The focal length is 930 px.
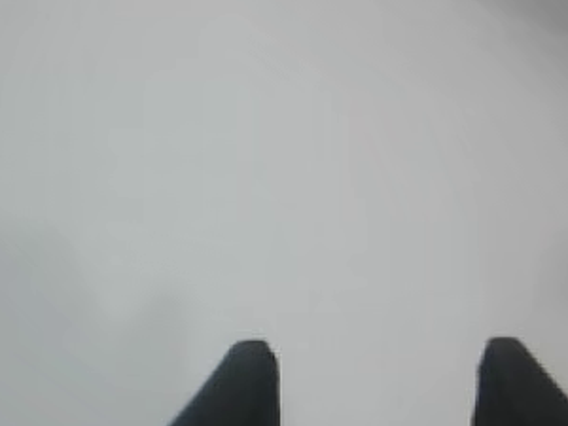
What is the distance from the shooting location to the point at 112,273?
1.336 feet

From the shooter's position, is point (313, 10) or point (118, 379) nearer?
point (118, 379)

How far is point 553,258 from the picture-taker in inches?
15.23

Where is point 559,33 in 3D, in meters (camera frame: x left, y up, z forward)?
(-0.139, 0.091, 0.459)

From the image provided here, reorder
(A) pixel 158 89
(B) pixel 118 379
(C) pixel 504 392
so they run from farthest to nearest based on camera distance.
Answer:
(A) pixel 158 89, (B) pixel 118 379, (C) pixel 504 392

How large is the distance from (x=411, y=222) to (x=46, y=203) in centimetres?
16.5

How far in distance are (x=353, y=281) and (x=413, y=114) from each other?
95mm

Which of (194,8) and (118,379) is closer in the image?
(118,379)

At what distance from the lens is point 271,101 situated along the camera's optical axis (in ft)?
1.49

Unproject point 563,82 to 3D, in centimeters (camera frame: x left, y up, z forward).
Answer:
(-13.5, 6.3, 44.0)

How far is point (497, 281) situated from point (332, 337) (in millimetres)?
73

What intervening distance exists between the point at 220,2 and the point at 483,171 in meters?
0.17

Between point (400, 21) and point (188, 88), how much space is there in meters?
0.11

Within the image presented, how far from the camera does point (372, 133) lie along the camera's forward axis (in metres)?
0.43

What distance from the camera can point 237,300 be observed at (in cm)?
39.3

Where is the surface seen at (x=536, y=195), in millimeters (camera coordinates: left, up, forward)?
(-112, 7, 406)

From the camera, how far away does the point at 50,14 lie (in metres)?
0.50

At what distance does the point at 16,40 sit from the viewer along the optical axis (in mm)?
494

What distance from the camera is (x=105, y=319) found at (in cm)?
39.5

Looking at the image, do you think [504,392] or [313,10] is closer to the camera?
[504,392]

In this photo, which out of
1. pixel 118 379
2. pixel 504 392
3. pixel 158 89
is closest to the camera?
pixel 504 392

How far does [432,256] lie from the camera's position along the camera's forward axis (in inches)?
15.51
